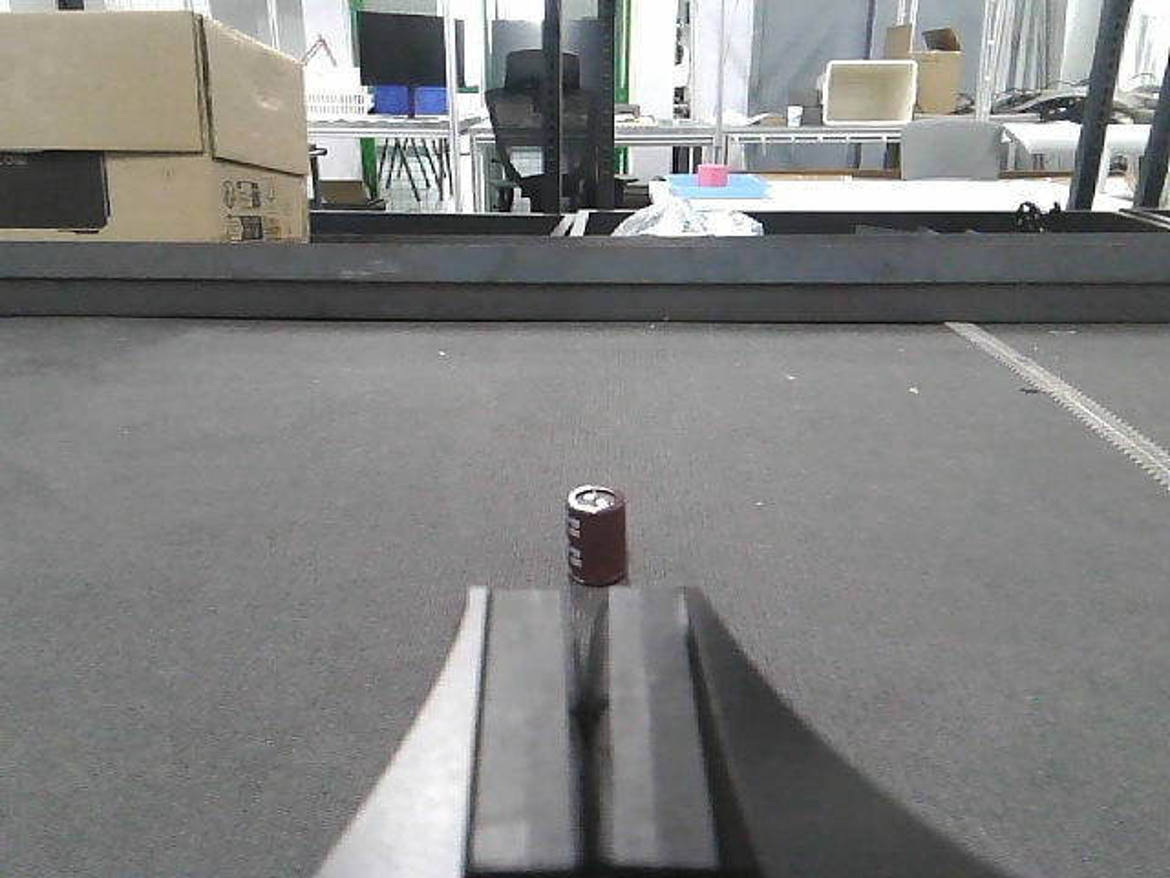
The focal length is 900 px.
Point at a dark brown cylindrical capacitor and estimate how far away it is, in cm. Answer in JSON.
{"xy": [595, 511], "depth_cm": 43.6}
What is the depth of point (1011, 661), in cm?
38.3
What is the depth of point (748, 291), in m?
0.888
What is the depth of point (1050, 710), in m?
0.352
